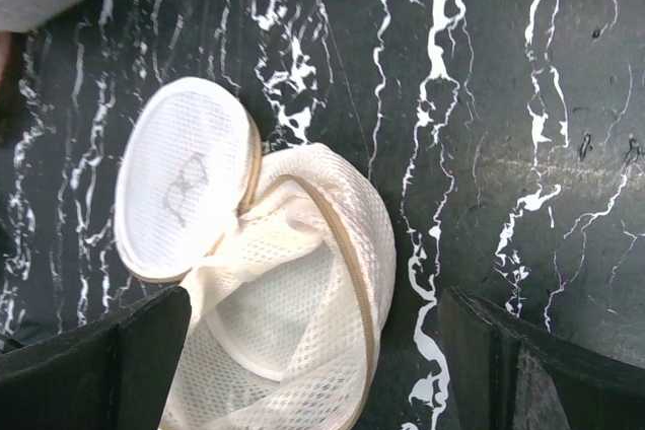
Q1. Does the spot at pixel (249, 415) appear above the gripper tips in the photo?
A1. no

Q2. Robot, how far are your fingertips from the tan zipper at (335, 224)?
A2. approximately 6.8 cm

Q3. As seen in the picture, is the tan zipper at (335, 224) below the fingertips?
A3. no

